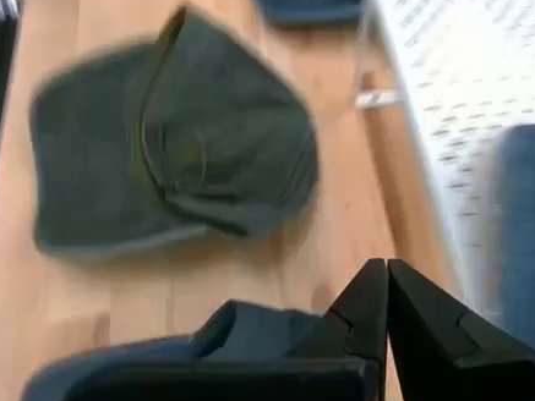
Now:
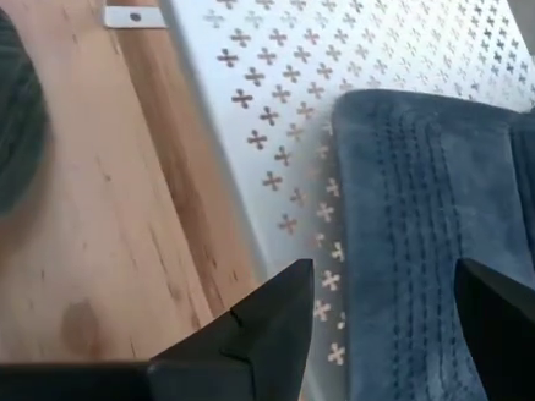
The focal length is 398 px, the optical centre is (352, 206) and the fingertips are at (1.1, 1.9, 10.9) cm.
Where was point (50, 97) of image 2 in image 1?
[320, 152]
